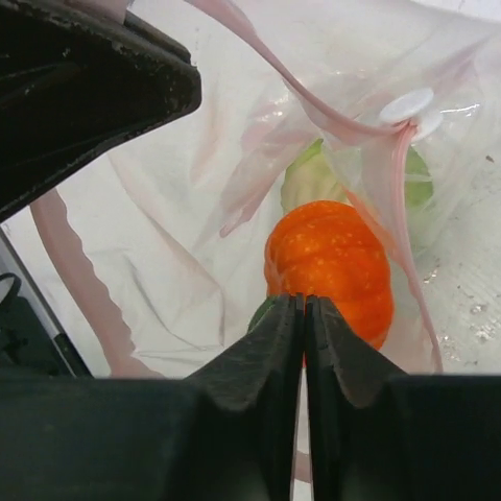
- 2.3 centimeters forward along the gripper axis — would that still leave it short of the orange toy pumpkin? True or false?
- true
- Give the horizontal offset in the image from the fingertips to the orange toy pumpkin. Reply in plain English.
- Looks like 1 centimeter right.
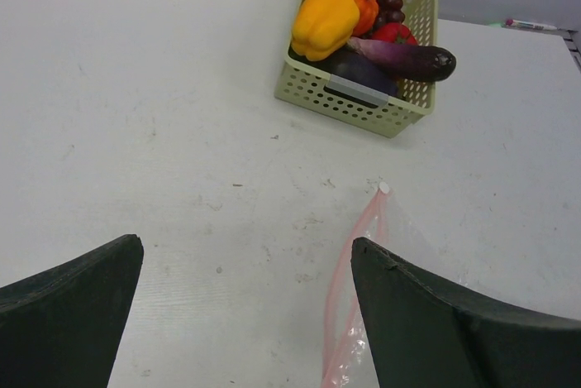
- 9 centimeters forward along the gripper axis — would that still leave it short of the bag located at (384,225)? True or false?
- true
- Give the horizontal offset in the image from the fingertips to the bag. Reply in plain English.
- Looks like 17 centimeters right.
